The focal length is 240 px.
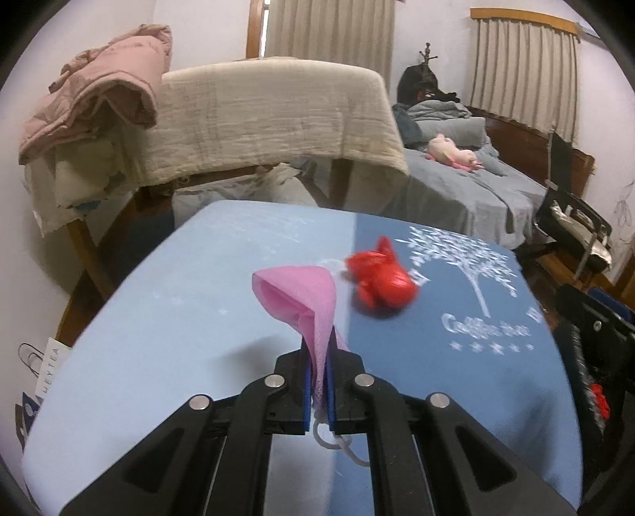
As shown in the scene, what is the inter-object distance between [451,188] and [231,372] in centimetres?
89.7

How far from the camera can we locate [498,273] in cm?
29.9

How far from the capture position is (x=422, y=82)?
6.585 ft

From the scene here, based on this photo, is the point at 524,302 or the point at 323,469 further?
the point at 524,302

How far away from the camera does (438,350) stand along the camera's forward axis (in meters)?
0.201

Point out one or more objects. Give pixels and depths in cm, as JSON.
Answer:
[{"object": "pink mask", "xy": [301, 297], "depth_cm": 10.8}, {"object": "desk", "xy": [158, 337], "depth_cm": 19.1}]

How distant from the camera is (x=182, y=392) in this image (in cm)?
15.5

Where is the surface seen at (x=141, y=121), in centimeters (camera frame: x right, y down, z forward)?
(-34.2, -28.9, 30.9)

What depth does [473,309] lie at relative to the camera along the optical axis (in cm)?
24.2

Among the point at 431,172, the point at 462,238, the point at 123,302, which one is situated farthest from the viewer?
the point at 431,172

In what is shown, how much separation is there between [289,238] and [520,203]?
1210mm

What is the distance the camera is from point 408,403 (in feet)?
0.230

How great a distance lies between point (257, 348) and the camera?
19.7 cm

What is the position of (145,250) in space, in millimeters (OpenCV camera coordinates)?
(-971, -114, 1116)

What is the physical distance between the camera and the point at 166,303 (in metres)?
0.225

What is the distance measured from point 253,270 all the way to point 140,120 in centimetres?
39.7

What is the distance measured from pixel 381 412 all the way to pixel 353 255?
0.205 metres

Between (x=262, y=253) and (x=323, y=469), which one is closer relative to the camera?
(x=323, y=469)
